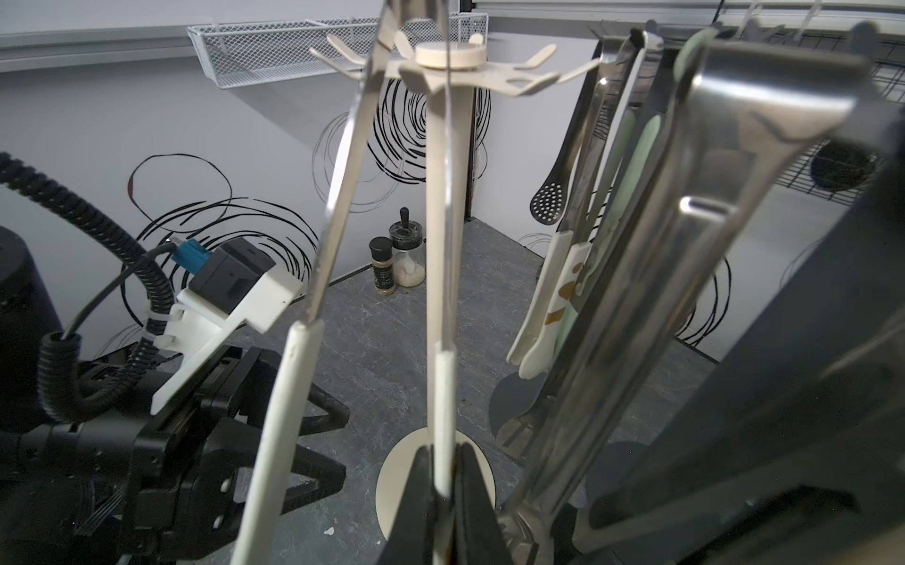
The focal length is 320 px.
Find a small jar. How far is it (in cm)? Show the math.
Position in the image: (382, 246)
Edge pixels: (379, 237), (385, 295)
Size in pixels = √((385 - 379)² + (295 - 237)²) = 58 px
True size ≈ 11.0 cm
Distance from the camera = focal length · true size / size in pixels = 320 · 11.0 / 58 = 60.7 cm
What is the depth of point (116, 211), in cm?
44.4
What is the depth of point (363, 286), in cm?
64.0
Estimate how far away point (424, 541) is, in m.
0.06
